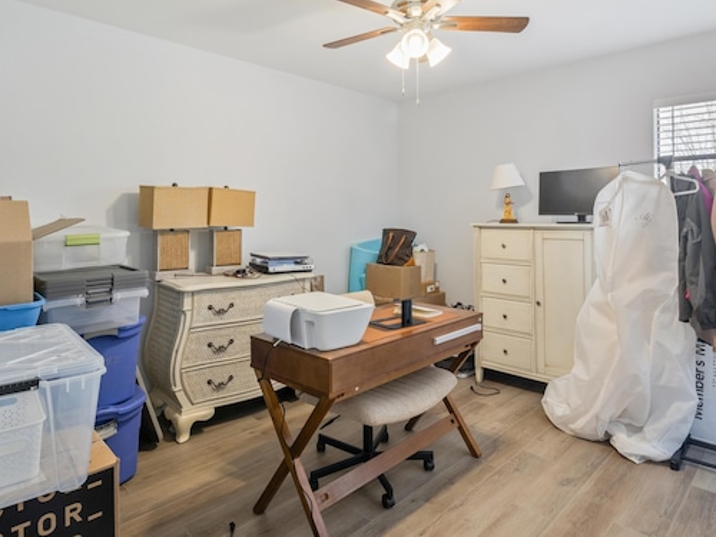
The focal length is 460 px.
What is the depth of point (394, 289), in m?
2.102
